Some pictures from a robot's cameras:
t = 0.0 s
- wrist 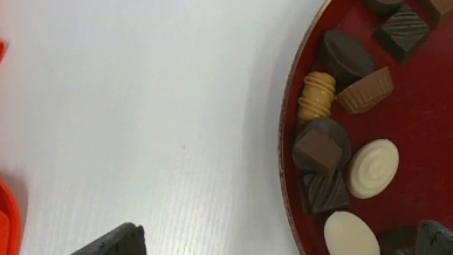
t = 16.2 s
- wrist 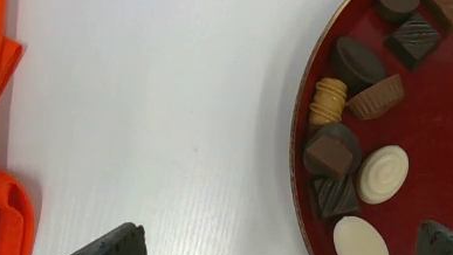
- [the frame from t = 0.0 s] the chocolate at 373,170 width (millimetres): 30
